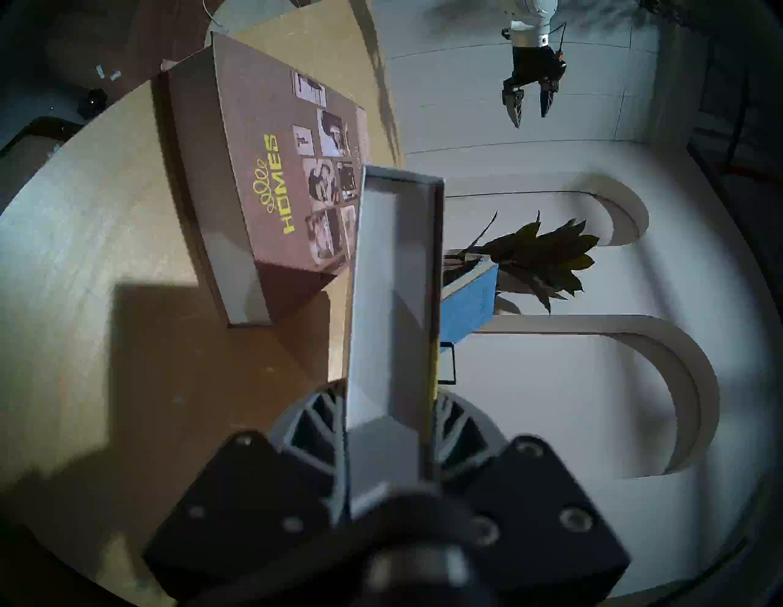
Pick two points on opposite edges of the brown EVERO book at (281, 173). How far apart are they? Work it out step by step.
True size ≈ 17.1 cm
Endpoints: (253, 48), (310, 299)
Size in pixels = √((310 − 253)² + (299 − 48)²) = 257 px
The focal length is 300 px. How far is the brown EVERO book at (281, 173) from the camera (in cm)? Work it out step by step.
Depth = focal length × true size / size in pixels = 300 × 17.1 / 257 = 20.0 cm
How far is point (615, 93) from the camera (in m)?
1.852
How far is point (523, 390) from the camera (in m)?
1.502
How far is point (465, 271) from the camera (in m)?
1.537
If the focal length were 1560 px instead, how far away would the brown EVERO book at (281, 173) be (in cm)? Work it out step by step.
Depth = focal length × true size / size in pixels = 1560 × 17.1 / 257 = 103.8 cm
